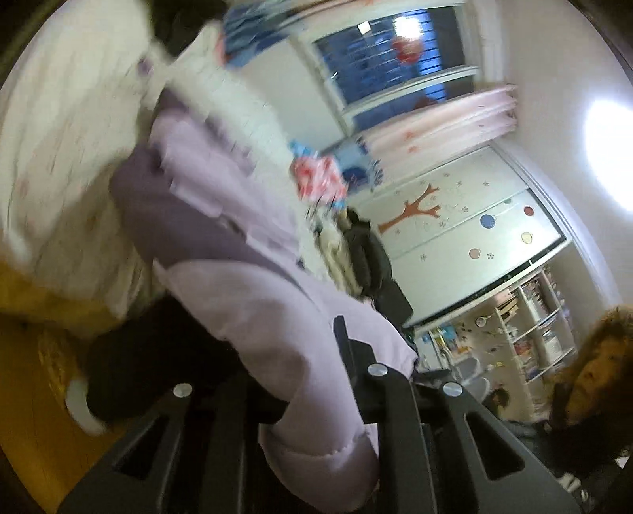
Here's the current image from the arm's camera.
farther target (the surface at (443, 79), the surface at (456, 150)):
The surface at (456, 150)
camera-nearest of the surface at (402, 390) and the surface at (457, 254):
The surface at (402, 390)
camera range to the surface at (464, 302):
1.49 meters
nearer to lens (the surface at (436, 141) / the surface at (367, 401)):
The surface at (367, 401)
